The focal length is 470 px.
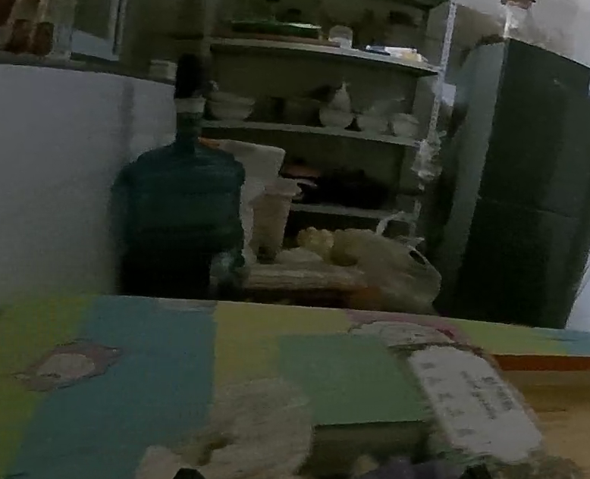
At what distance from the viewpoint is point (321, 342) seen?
0.27 meters

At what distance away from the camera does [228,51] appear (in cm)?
196.7

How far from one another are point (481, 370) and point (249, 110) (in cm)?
180.8

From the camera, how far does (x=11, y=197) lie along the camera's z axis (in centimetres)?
47.6

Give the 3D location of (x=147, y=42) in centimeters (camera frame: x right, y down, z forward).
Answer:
(-48.2, -66.9, 138.7)

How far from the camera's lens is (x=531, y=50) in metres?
1.65

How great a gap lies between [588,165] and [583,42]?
90.4 cm

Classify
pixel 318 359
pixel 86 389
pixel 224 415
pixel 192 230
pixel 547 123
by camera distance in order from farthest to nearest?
pixel 547 123
pixel 192 230
pixel 86 389
pixel 318 359
pixel 224 415

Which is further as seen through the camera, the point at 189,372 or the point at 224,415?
the point at 189,372

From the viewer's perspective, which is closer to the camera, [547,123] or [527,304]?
[547,123]

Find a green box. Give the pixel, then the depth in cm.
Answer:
[349, 386], 22.7 cm

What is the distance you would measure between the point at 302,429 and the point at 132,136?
38.03 inches

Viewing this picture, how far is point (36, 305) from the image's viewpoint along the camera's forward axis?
1.434 feet

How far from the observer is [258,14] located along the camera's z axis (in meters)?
2.05

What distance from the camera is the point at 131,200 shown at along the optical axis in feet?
3.15

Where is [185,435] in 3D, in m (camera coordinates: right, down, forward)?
(-0.072, 0.121, 0.271)

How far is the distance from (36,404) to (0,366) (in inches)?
2.93

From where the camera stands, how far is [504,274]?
197.1 cm
